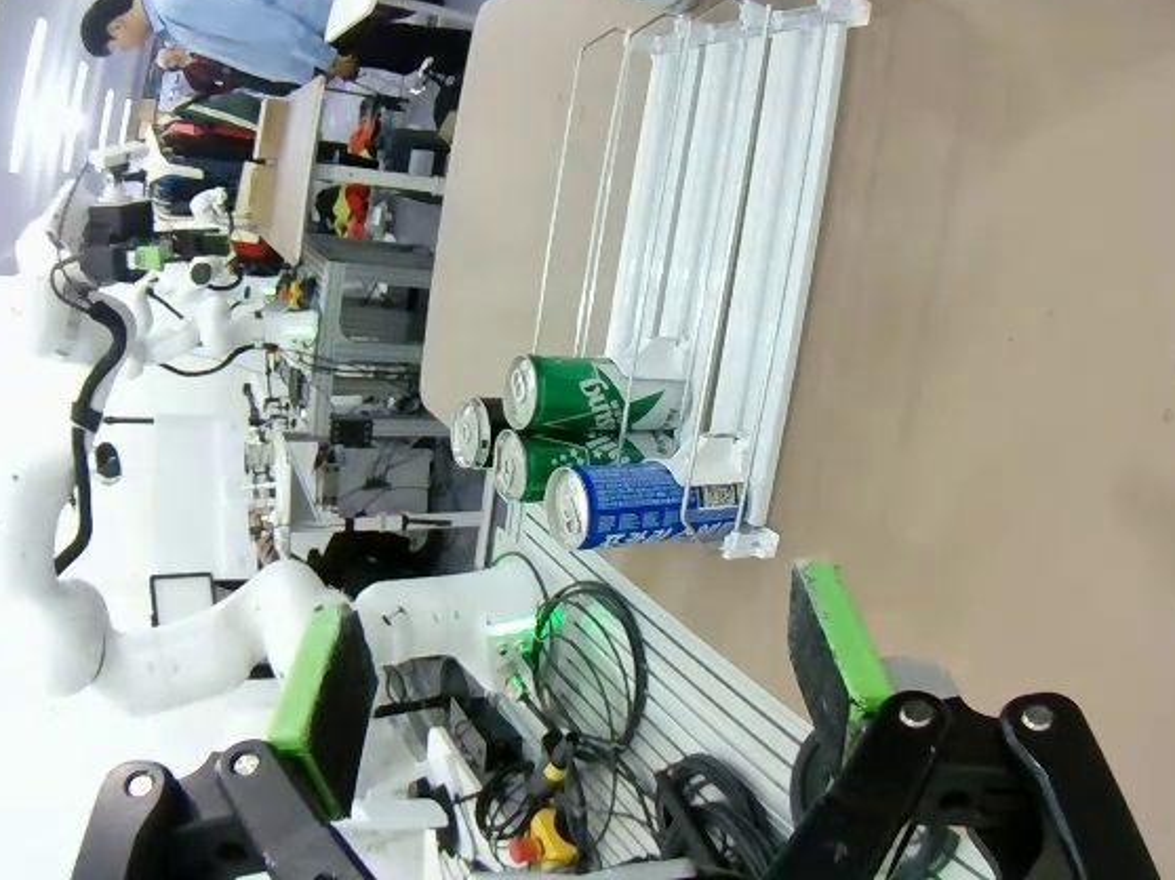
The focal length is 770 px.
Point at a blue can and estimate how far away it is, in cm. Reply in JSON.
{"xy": [601, 506], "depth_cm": 45.0}
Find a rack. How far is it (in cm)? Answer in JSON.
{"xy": [727, 175], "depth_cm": 55.0}
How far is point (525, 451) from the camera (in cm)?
51.3
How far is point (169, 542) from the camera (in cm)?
226.2
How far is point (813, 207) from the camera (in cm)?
48.2
